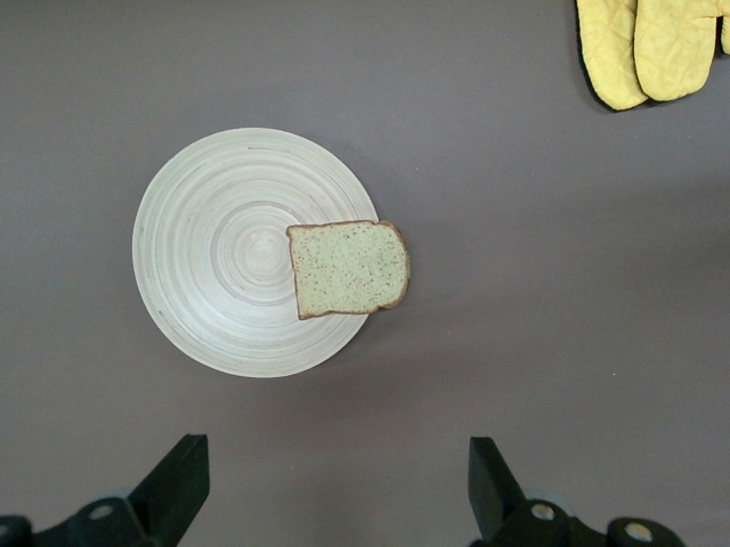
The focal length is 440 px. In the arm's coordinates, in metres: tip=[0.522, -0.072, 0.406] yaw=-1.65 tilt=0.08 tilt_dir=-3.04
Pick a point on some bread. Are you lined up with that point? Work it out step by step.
Bread: pixel (348, 267)
Going straight down, the gripper lands at: (355, 279)
Gap right in the image ≈ -0.008 m
Gap up in the image ≈ 0.014 m
Image right, in the arm's axes = (cos(yaw), sin(yaw)) = (cos(-1.65), sin(-1.65)) = (-0.079, -0.997)
Image up, in the arm's axes = (-sin(yaw), cos(yaw)) = (0.997, -0.079)
Move = gap right × image right + gap up × image up = -0.008 × (-0.079, -0.997) + 0.014 × (0.997, -0.079) = (0.015, 0.007) m
New position = tip + move = (0.522, -0.072) + (0.015, 0.007) = (0.537, -0.065) m
Length of the move = √(0.015² + 0.007²) = 0.017 m
Lined up (within 0.02 m)? 0.017 < 0.02, so yes
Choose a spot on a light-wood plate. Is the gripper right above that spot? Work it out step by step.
Light-wood plate: pixel (217, 262)
Going straight down, the gripper lands at: (355, 279)
Gap right in the image ≈ -0.174 m
Gap up in the image ≈ 0.019 m
Image right, in the arm's axes = (cos(yaw), sin(yaw)) = (cos(-1.65), sin(-1.65)) = (-0.079, -0.997)
Image up, in the arm's axes = (-sin(yaw), cos(yaw)) = (0.997, -0.079)
Move = gap right × image right + gap up × image up = -0.174 × (-0.079, -0.997) + 0.019 × (0.997, -0.079) = (0.033, 0.172) m
New position = tip + move = (0.522, -0.072) + (0.033, 0.172) = (0.555, 0.100) m
Length of the move = √(0.033² + 0.172²) = 0.175 m
Lined up (within 0.02 m)? 0.175 ≥ 0.02, so no
